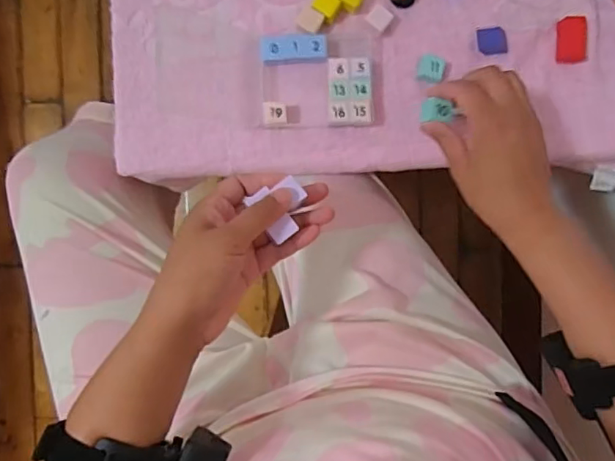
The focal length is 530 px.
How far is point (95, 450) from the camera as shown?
324mm

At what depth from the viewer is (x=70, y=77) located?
3.658 ft

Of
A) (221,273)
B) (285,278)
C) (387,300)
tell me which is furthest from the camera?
(285,278)

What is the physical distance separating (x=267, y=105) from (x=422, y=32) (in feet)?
0.585

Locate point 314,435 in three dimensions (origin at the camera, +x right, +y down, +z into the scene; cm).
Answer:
(0.5, 14.4, 37.4)

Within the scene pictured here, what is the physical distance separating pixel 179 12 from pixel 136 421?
1.280 ft

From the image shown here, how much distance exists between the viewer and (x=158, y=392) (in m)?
0.348

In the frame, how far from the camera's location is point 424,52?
0.539m

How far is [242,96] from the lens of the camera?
20.90 inches

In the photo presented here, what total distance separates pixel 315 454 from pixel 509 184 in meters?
0.243

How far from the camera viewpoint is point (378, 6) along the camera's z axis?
0.515 meters

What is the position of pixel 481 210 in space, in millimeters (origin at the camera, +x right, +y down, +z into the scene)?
(140, -16, 421)

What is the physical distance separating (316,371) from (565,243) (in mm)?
239

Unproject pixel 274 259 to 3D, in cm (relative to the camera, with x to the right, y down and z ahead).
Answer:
(-2.5, 2.2, 41.3)

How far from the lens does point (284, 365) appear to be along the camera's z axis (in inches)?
20.11

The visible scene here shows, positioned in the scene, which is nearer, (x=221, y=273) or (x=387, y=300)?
(x=221, y=273)

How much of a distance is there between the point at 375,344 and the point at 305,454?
0.138m

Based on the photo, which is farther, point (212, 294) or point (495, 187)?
point (495, 187)

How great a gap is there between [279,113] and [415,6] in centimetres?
17.9

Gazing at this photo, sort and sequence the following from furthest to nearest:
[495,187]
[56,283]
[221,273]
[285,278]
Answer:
[285,278] > [56,283] > [495,187] > [221,273]

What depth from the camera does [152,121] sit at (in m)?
0.530

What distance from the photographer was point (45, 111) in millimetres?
1078
